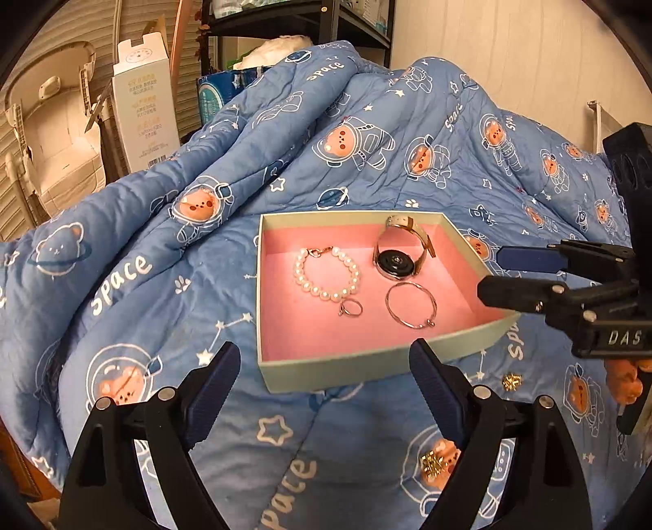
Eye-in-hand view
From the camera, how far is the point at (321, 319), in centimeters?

Approximately 20.6 centimeters.

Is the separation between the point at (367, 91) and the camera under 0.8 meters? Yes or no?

Yes.

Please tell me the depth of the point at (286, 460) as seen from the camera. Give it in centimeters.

Approximately 12.4 centimeters.

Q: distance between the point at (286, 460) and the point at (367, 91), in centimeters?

Approximately 47.8 centimeters.

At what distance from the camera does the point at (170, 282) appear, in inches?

Approximately 7.9 inches.

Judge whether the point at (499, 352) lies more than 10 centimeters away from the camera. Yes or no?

Yes.

